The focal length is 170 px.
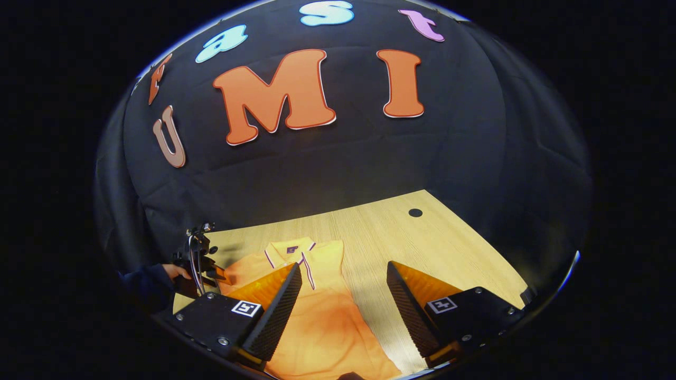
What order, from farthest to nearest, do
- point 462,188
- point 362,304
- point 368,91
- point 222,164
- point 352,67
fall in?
point 462,188, point 222,164, point 368,91, point 352,67, point 362,304

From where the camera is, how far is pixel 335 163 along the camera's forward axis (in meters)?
0.545

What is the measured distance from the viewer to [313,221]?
0.635m

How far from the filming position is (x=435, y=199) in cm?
63.7

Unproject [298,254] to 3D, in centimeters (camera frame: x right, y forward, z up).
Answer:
(-11.9, 46.4, -20.1)

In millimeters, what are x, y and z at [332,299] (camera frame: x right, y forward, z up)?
(-15, 318, -270)

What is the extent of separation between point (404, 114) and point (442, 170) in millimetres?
343

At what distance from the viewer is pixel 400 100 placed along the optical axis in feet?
1.399

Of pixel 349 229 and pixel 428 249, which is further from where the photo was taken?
pixel 349 229

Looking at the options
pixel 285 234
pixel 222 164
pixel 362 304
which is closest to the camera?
pixel 362 304

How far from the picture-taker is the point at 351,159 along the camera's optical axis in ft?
1.792

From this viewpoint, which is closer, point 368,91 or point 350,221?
point 368,91

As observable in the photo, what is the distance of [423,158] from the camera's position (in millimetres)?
588

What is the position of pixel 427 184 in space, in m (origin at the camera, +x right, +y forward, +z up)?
(0.394, 0.683, 0.050)

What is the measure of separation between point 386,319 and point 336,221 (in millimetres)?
419

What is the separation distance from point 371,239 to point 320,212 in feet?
0.842

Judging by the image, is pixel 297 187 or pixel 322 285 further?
pixel 297 187

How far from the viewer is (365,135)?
0.497 meters

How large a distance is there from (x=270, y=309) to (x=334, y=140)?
49.7 centimetres

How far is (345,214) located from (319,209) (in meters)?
0.105

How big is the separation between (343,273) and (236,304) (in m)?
0.376

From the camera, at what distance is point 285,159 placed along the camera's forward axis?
50.3cm

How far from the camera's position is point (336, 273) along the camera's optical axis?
1.283 feet
